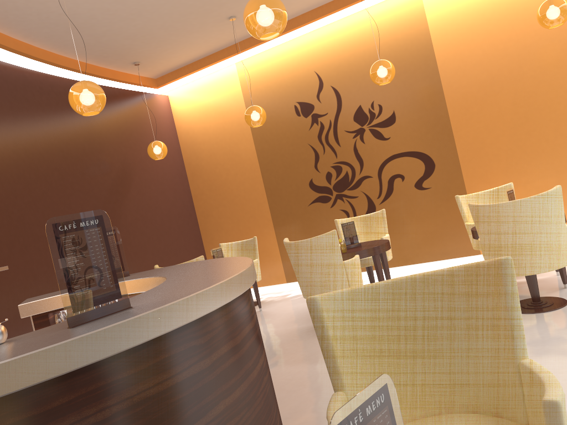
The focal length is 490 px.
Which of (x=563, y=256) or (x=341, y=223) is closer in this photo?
(x=563, y=256)

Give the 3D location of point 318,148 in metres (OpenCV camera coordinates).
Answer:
(0.54, -1.01, 7.68)

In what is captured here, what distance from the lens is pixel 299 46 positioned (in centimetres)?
762

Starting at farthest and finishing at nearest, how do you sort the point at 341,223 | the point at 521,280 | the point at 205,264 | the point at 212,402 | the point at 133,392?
the point at 341,223
the point at 521,280
the point at 205,264
the point at 212,402
the point at 133,392

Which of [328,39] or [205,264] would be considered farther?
[328,39]

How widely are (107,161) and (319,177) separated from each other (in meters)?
3.22

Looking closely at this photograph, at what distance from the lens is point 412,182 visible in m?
7.07

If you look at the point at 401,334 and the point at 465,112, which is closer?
the point at 401,334

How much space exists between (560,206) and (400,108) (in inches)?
134

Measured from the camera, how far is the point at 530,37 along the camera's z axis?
6177mm

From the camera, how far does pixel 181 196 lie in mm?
8662

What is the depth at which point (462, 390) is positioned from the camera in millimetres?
1820

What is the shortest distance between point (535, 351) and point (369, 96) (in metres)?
4.70

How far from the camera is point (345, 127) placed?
743 centimetres

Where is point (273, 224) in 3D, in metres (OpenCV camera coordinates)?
(-0.16, 0.20, 8.21)

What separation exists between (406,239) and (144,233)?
4.00 m

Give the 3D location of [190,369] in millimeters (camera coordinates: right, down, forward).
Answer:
(-367, 620, 1934)

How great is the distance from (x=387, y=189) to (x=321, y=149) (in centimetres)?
122

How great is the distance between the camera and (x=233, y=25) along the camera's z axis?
6.63 meters

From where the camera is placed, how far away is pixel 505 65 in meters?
6.34

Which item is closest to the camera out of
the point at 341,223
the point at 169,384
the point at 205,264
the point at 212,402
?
the point at 169,384

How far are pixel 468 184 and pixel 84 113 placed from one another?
4.94m

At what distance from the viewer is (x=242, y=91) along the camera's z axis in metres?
8.18
